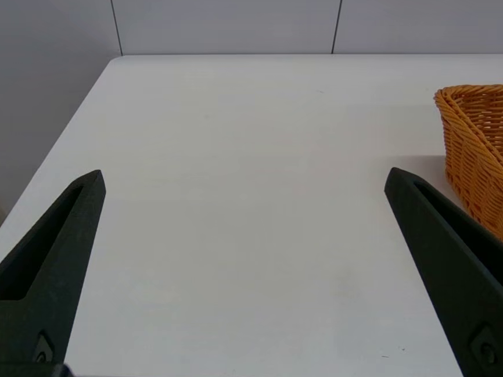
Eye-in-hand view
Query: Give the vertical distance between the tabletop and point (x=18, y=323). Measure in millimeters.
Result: It's 221 millimeters up.
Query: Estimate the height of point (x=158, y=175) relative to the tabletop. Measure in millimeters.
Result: Its height is 0 millimeters.
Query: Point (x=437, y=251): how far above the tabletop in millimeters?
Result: It's 208 millimeters up.
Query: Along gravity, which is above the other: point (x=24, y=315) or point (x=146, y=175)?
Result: It's point (x=24, y=315).
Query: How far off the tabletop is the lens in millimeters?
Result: The camera is at 283 millimeters.
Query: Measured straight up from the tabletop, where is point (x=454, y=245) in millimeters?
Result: It's 215 millimeters up.
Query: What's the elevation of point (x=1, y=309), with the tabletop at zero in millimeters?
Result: Its height is 221 millimeters.
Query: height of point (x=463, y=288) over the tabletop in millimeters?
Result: Its height is 210 millimeters.
